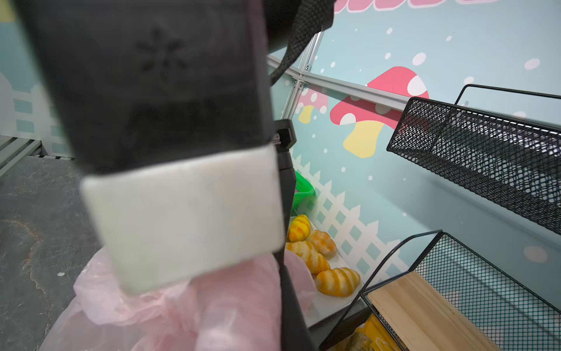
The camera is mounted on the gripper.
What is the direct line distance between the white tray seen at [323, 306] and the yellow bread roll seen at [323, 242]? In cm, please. 14.6
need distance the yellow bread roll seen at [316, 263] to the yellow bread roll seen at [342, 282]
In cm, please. 6.6
